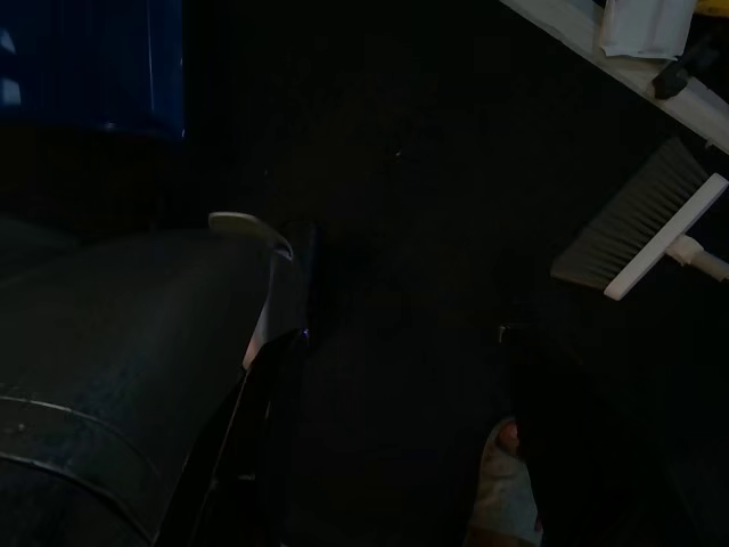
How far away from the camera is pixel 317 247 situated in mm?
639

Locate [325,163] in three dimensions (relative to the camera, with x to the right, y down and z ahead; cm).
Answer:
(-4.9, -14.3, 62.7)

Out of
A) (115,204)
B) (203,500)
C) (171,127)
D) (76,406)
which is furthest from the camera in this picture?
(115,204)

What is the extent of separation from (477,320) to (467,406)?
13.3cm

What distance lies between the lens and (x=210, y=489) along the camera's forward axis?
6.7cm

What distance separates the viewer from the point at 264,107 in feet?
2.01

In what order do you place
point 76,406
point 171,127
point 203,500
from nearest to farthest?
point 203,500 → point 76,406 → point 171,127

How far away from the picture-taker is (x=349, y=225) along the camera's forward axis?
25.31 inches

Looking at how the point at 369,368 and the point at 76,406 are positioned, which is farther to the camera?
the point at 369,368

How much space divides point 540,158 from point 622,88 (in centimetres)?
14.5

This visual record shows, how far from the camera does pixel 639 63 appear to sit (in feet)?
2.05

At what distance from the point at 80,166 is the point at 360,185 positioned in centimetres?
36.8

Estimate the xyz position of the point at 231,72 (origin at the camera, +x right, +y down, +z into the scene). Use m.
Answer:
(-0.168, -0.255, 0.603)

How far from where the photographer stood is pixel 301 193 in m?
0.63

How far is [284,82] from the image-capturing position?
60.7cm

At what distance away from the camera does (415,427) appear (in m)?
0.71

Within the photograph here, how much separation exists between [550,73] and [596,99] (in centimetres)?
7.5

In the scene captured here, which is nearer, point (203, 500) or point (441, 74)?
point (203, 500)

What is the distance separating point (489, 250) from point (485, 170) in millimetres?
111

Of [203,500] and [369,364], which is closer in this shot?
[203,500]

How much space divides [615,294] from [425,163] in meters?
0.32

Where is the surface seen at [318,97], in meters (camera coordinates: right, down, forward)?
(-0.057, -0.226, 0.612)

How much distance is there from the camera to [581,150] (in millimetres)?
649
